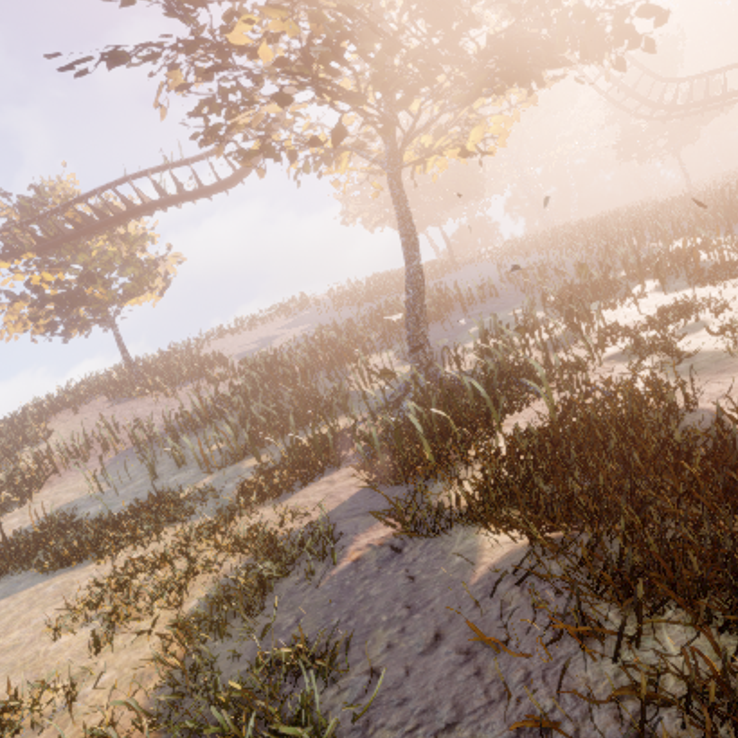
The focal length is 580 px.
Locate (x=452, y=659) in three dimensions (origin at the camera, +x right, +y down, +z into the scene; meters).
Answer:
(0.71, 2.35, 4.86)

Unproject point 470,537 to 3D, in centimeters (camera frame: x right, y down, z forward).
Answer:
(121, 192, 678)

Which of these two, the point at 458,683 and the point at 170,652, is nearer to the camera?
the point at 458,683

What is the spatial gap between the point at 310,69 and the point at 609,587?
35.9 ft

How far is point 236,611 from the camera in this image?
728 cm

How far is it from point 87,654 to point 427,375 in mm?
8119

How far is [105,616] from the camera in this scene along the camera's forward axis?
8.91 meters

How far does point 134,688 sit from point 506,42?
35.7 feet

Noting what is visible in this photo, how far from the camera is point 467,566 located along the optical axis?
20.3ft

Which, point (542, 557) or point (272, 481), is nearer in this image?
point (542, 557)

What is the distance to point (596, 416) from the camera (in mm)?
7807

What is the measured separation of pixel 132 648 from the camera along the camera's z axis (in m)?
7.74

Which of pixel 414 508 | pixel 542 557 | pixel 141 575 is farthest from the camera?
pixel 141 575

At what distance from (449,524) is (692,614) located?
355cm

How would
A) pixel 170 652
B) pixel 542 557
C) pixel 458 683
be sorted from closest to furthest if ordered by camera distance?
pixel 458 683, pixel 542 557, pixel 170 652

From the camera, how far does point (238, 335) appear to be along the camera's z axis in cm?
4486

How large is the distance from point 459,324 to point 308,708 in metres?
17.1

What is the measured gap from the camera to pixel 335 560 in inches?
297

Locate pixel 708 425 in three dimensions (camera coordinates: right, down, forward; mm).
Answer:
(4280, 699, 6970)

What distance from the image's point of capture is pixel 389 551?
7.30 meters

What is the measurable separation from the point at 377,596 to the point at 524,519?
1.78 metres

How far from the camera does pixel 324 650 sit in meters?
5.82

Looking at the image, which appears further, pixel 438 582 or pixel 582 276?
pixel 582 276
